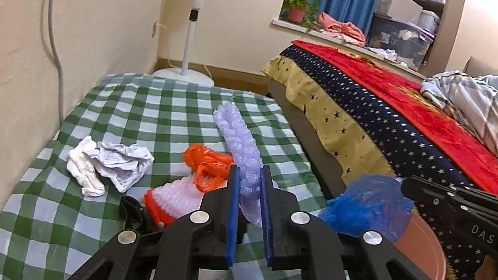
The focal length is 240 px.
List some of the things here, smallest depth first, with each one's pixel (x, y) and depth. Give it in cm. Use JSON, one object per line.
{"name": "black plastic object", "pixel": [135, 217], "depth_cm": 22.4}
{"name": "white cloth", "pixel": [78, 165], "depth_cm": 25.2}
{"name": "orange plastic bag", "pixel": [211, 167], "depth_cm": 27.1}
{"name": "white cloth", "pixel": [124, 165], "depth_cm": 28.5}
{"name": "clear plastic storage box", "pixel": [411, 42], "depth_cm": 192.0}
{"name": "white cloth", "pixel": [391, 54], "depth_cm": 200.6}

